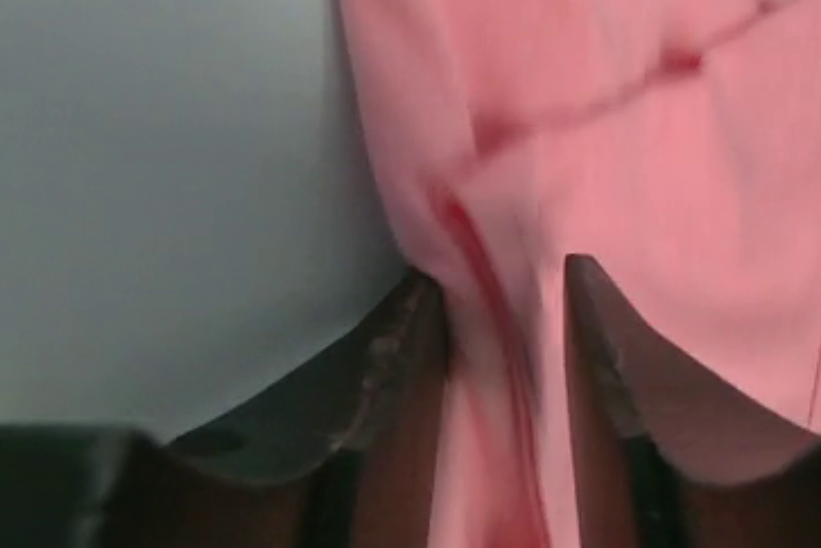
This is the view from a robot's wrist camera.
Operator check: the pink cloth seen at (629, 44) left or right of TCP?
A. right
B. left

A

Compute the distance along the gripper's forward axis from the finger tips to the pink cloth.
A. 4 cm
B. 2 cm
C. 7 cm
D. 12 cm

A

